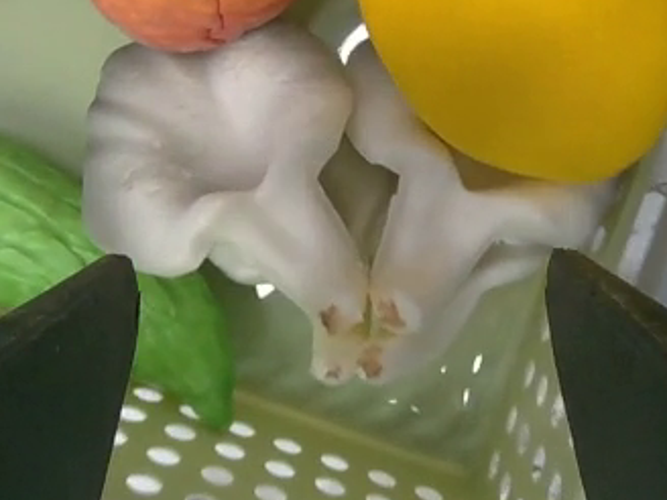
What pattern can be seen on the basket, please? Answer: Rows of small oval holes
Find the depth of the green gourd near (1, 224). Give it in cm. Reply in plain English. Answer: The camera depth at the green gourd near (1, 224) is 22.8 centimetres.
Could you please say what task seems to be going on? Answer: Picking an item from a basket
Please estimate how far point (493, 78) lies from the point near (222, 151). Give it in cm. Reply in plain English. Answer: The point near (222, 151) lies at a distance from point (493, 78) of about 7.9 centimetres.
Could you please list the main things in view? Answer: Pale lobed object, yellow, orange and green items, basket, gripper jaws
